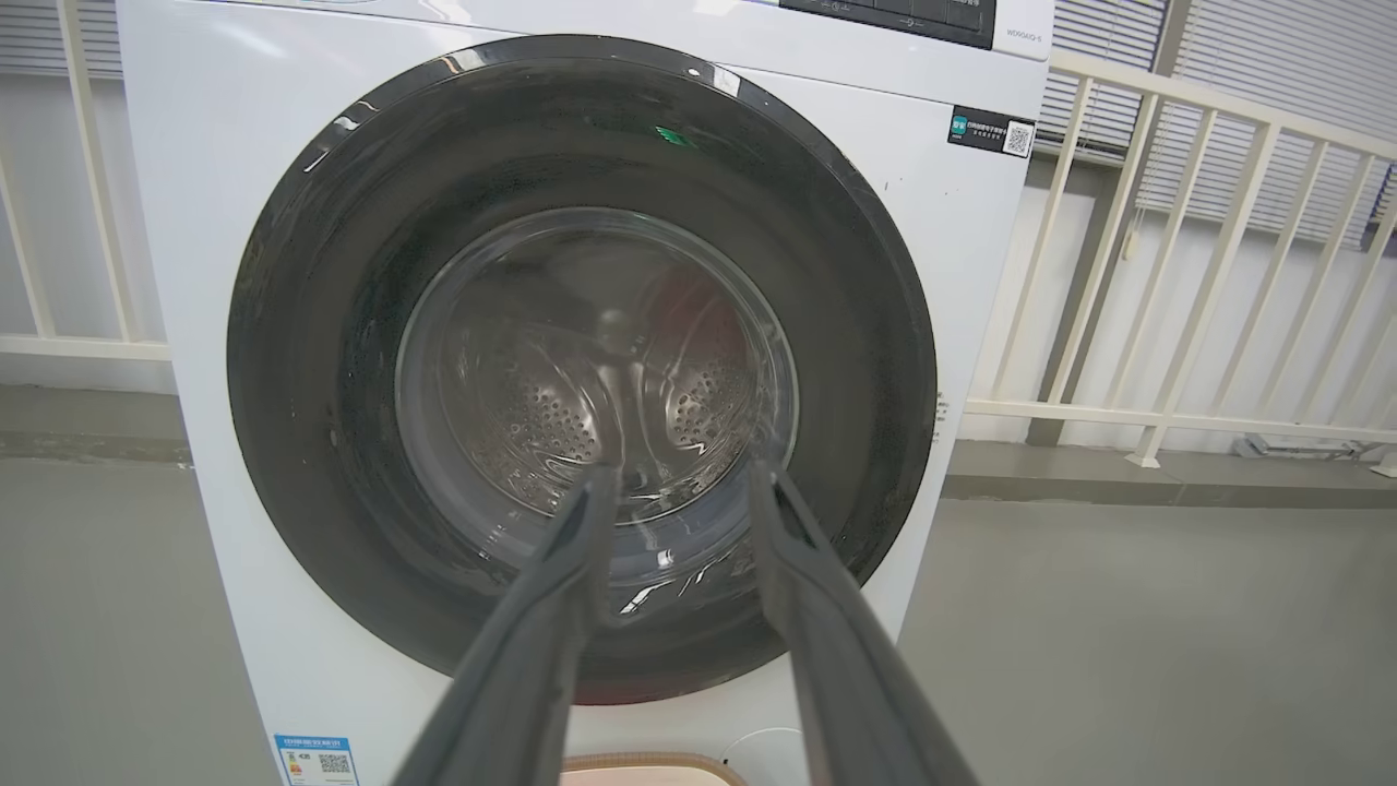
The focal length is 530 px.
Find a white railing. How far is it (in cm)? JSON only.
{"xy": [1161, 91], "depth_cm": 109.7}
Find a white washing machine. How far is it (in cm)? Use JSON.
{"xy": [564, 233], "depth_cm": 35.8}
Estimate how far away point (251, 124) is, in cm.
30.2
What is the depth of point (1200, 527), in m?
1.292
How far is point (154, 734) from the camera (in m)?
0.542
